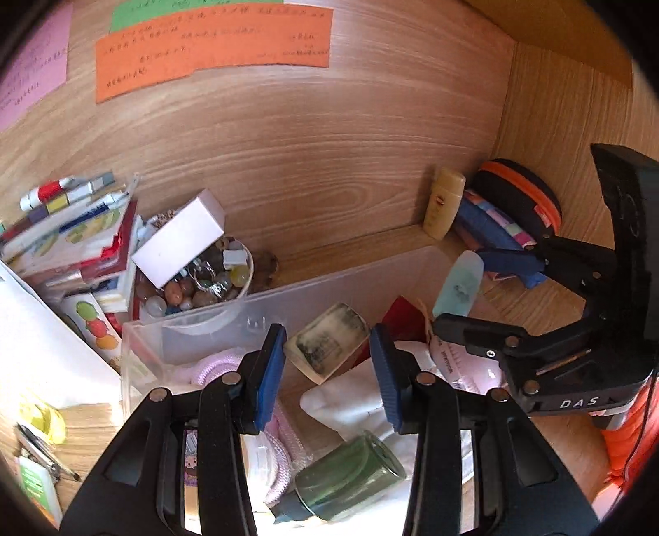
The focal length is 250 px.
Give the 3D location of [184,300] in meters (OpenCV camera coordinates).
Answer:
(-0.110, 0.026, 0.172)

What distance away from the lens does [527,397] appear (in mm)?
68

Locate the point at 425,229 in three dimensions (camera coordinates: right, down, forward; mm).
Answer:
(146, -56, 360)

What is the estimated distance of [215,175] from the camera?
20.9 centimetres

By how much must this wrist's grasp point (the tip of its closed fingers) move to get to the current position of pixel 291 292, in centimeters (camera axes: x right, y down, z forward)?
(-2.5, -1.7, 4.2)

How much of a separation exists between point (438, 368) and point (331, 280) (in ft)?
0.313

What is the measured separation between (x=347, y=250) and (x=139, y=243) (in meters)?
0.240

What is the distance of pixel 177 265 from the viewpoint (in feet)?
0.543

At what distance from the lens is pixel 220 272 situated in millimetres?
196

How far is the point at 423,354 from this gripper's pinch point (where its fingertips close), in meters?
0.072

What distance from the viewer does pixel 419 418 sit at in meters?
0.066

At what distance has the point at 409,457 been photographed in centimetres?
11.7

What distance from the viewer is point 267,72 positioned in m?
0.166

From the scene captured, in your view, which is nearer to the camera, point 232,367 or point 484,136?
point 232,367

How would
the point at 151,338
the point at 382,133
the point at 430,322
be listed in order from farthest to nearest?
1. the point at 382,133
2. the point at 430,322
3. the point at 151,338

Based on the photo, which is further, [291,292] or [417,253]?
[417,253]

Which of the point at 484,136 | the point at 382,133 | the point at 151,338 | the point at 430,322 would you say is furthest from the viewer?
the point at 484,136

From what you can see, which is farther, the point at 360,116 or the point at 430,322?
the point at 360,116

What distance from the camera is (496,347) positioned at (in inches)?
3.97

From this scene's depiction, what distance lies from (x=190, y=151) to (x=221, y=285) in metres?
0.122

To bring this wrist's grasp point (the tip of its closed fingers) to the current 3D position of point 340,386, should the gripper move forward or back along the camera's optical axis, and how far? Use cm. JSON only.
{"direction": "forward", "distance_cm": 2.4}

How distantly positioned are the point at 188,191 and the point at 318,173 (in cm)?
13.5

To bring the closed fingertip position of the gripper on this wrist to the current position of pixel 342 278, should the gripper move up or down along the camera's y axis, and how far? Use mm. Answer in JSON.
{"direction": "up", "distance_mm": 26}

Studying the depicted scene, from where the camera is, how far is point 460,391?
0.235ft

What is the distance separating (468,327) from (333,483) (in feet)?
0.367

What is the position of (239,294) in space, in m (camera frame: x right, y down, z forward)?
(-0.070, 0.022, 0.191)

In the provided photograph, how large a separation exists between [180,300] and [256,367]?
0.397 feet
